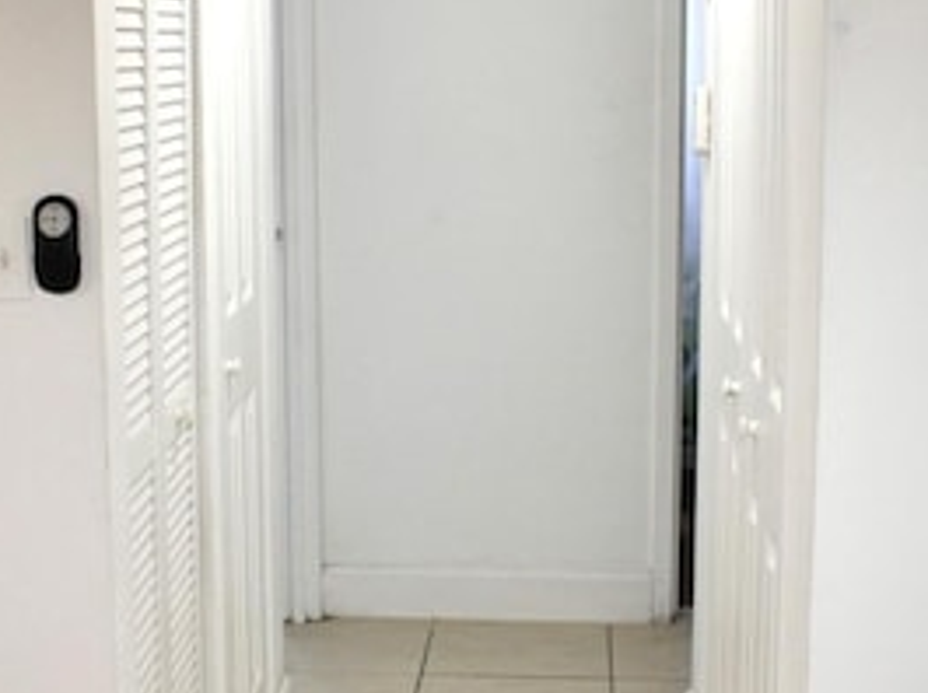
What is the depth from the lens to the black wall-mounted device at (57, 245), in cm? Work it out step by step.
Edges: (56, 193), (58, 296)
Real size across the view: about 13.3 cm
Apparent size = sqrt((58 - 56)^2 + (296 - 193)^2) = 103 px
Focal length: about 1940 px
Depth = focal length * real size / apparent size = 1940 * 13.3 / 103 = 250.5 cm
